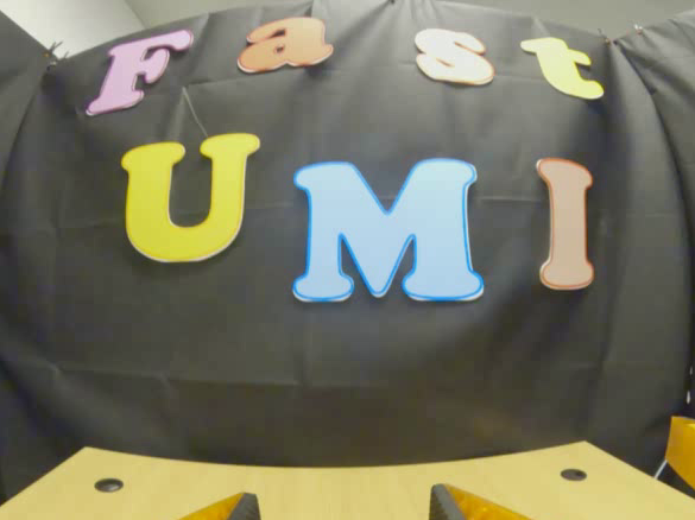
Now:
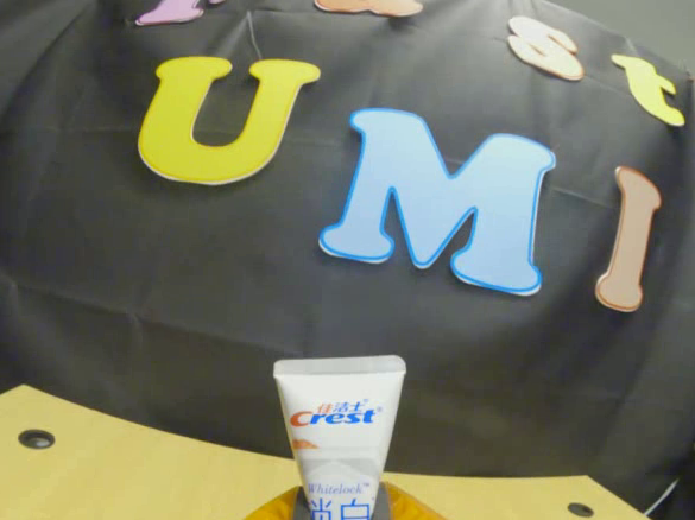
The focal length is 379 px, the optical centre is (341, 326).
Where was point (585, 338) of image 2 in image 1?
[544, 321]
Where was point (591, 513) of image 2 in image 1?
[583, 476]
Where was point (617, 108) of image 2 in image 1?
[532, 98]
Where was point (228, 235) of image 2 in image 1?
[219, 301]
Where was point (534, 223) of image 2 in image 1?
[467, 235]
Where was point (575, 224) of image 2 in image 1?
[508, 224]
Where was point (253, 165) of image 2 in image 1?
[226, 238]
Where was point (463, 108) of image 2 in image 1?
[387, 142]
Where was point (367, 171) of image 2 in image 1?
[318, 224]
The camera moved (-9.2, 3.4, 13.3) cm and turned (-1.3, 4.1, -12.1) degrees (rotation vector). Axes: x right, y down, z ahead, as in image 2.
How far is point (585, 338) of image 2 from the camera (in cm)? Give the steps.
In image 1: (544, 321)
Lens distortion: too large to triangulate
Depth by eye ≈ 60.8 cm
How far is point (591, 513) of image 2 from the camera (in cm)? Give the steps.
In image 1: (583, 476)
Lens distortion: too large to triangulate
Depth by eye ≈ 49.9 cm
